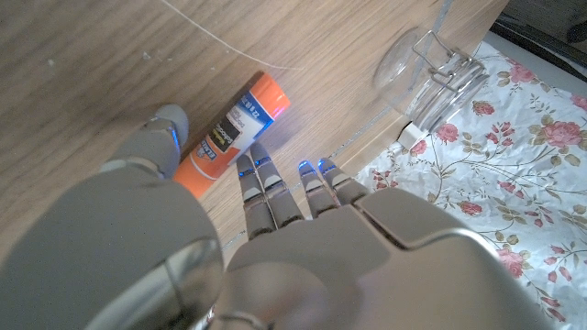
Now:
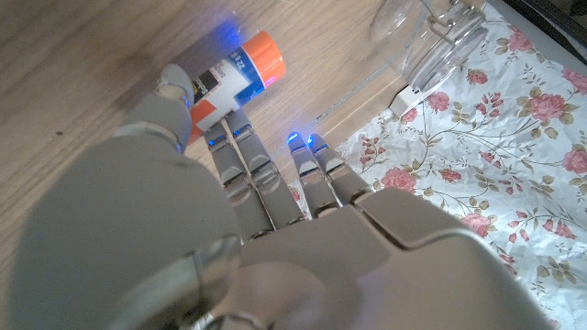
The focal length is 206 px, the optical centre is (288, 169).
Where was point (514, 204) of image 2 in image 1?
[546, 238]
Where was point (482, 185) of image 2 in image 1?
[507, 218]
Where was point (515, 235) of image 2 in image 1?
[554, 273]
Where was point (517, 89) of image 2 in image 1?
[527, 118]
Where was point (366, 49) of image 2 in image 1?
[370, 94]
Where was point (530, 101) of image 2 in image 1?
[543, 129]
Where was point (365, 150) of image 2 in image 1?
[377, 184]
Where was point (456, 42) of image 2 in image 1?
[459, 90]
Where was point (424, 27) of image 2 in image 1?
[425, 77]
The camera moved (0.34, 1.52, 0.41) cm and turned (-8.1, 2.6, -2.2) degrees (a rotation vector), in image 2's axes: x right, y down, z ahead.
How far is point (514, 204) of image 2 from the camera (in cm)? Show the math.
In image 1: (546, 238)
Lens distortion: small
Without the rotation = (546, 238) rotated by (8.1, -2.6, 2.2) degrees = (512, 213)
Parallax in y = 213 − 204 = 9 px, too small to triangulate
Depth by eye ≈ 45.4 cm
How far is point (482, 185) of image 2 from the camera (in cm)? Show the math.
In image 1: (507, 218)
Lens distortion: small
Without the rotation = (507, 218) rotated by (8.1, -2.6, 2.2) degrees = (482, 194)
Parallax in y = 194 − 185 = 9 px, too small to triangulate
Depth by eye ≈ 47.8 cm
